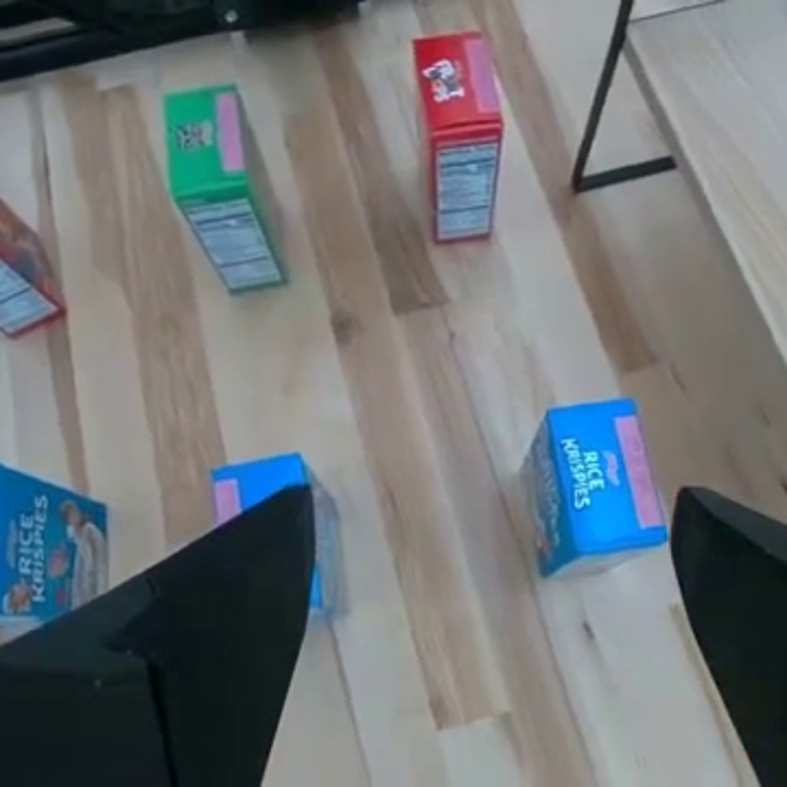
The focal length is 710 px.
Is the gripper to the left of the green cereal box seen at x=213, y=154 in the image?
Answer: No
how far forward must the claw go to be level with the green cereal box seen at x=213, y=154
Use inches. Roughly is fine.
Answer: 13 in forward.
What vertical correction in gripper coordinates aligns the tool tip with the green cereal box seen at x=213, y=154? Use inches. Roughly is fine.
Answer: Move the gripper 2 in up.
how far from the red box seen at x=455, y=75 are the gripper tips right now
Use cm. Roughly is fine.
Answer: It's 36 cm.
